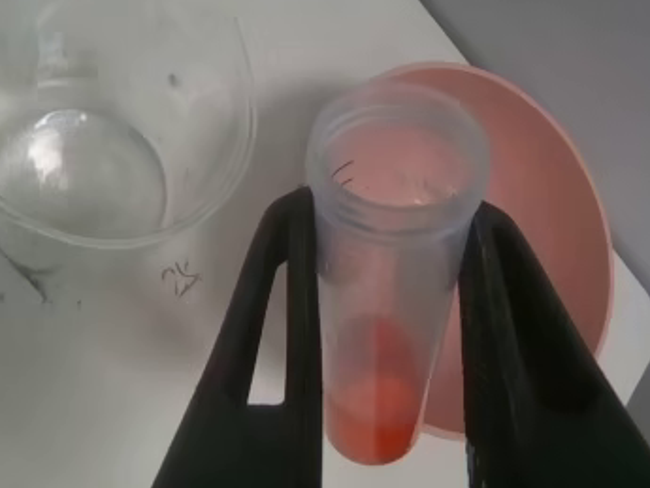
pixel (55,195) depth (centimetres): 24.2
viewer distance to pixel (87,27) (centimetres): 18.4
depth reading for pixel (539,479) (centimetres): 7.0
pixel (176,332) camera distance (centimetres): 25.5
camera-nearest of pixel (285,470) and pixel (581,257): pixel (285,470)
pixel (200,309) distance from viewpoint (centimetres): 26.1
